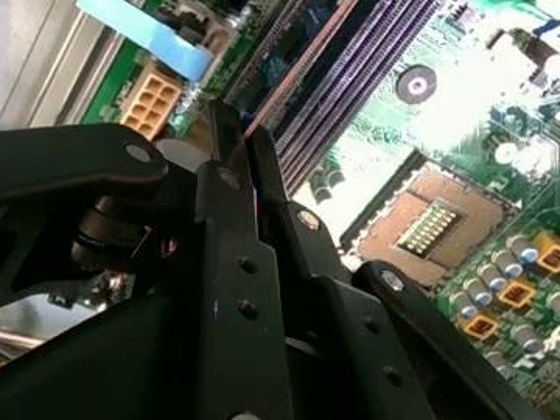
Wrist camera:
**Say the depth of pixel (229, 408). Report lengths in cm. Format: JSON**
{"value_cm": 6.6}

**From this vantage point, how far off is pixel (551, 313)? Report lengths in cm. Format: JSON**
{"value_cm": 25.2}

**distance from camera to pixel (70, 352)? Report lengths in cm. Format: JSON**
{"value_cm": 7.1}

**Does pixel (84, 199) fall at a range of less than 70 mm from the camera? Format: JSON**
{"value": false}

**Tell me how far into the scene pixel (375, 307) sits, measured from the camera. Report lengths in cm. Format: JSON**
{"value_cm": 10.1}

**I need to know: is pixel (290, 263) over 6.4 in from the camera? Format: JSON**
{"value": false}

